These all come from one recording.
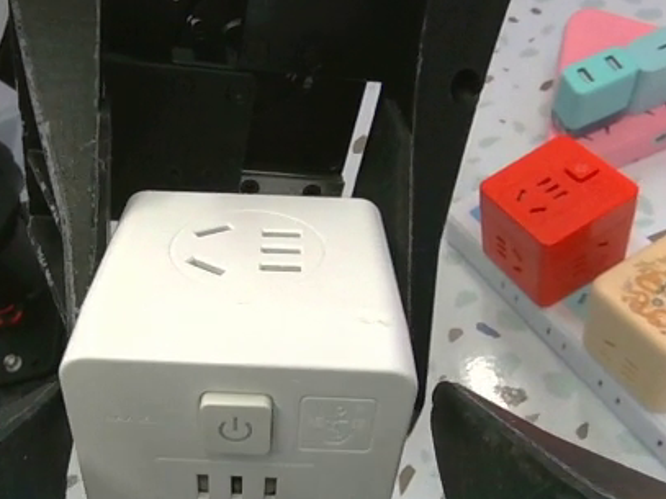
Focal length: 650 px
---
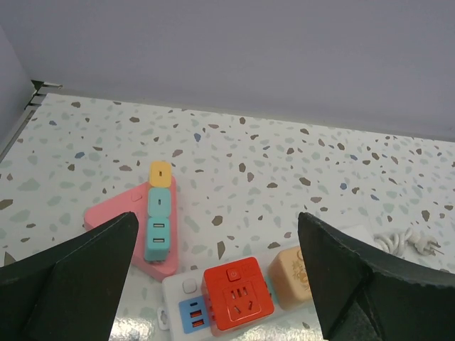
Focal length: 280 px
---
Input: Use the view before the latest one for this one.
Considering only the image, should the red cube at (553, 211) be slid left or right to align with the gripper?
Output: left
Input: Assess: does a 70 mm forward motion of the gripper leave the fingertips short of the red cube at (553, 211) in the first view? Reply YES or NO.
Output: YES.
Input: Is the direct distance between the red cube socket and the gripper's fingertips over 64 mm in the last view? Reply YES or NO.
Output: YES.
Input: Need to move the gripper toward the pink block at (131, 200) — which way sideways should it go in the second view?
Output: left
